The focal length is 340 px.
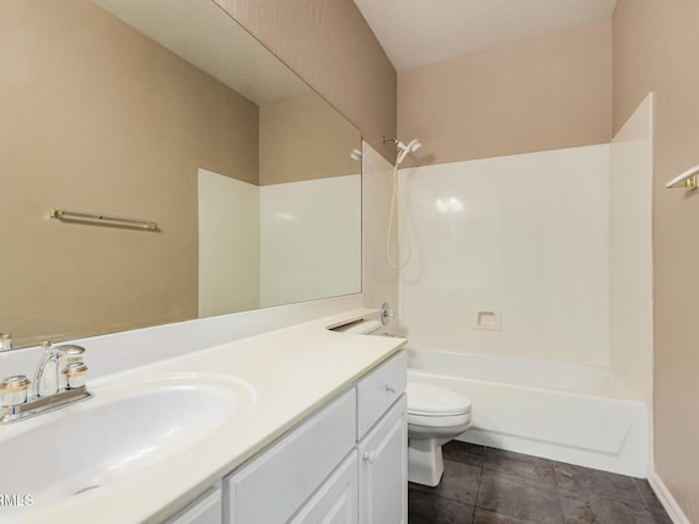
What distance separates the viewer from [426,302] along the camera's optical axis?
267 cm

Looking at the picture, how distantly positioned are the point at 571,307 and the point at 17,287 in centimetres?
270

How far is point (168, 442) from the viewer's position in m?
0.68

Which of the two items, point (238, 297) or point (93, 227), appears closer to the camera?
point (93, 227)

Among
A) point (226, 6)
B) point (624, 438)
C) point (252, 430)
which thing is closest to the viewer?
point (252, 430)

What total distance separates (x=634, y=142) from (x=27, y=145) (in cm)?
250

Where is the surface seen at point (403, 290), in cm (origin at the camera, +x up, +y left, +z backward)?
(-23, -43, -277)

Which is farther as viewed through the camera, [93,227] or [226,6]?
[226,6]

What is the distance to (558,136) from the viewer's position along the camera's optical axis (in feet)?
7.73

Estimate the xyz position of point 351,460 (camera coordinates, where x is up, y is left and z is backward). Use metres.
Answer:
(-0.48, 0.00, -0.83)

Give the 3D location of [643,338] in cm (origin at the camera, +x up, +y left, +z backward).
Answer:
(-38, -145, -174)

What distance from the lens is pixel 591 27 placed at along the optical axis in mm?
2282

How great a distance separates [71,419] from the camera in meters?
0.59

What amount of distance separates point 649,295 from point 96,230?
2235 mm

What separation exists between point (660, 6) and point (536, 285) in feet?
5.04

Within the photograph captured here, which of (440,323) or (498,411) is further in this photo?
(440,323)

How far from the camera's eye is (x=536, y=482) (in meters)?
1.67

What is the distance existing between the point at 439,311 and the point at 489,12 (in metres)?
1.99

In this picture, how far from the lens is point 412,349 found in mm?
2583

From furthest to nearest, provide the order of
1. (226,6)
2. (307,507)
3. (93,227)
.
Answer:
(226,6) → (93,227) → (307,507)

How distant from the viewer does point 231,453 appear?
47 centimetres

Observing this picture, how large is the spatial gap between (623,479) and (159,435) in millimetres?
2108

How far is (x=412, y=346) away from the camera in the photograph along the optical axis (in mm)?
2646
